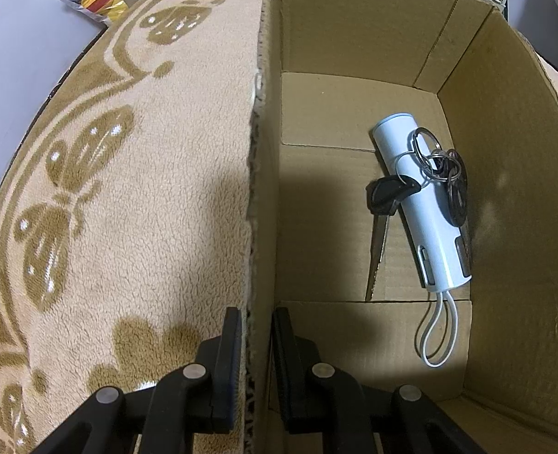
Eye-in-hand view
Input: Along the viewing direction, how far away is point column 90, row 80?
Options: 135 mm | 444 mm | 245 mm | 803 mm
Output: 245 mm
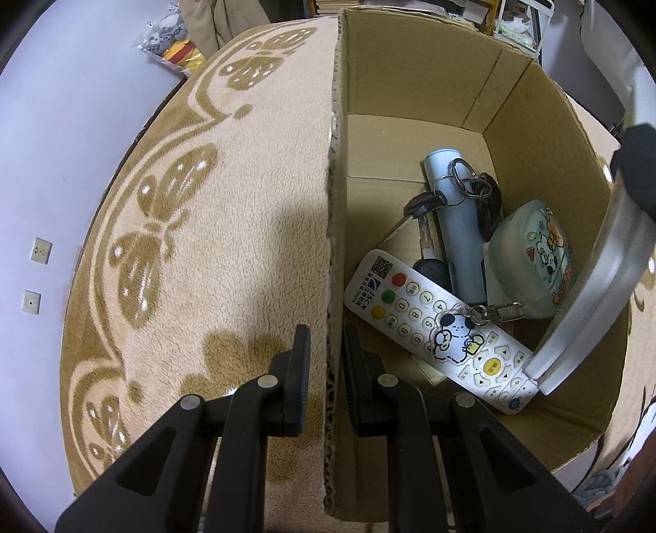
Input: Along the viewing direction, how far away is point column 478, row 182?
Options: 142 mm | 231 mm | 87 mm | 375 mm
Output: 142 mm
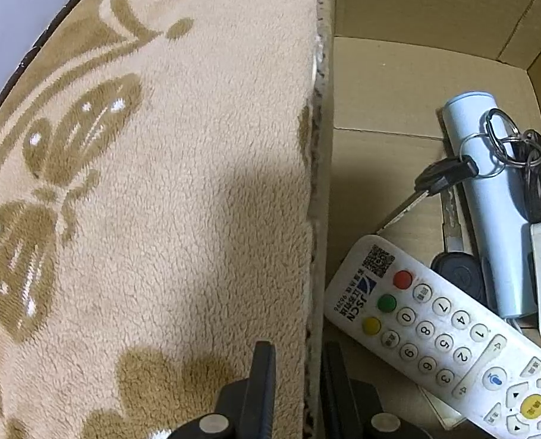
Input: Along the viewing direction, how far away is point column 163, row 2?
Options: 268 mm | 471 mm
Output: 268 mm
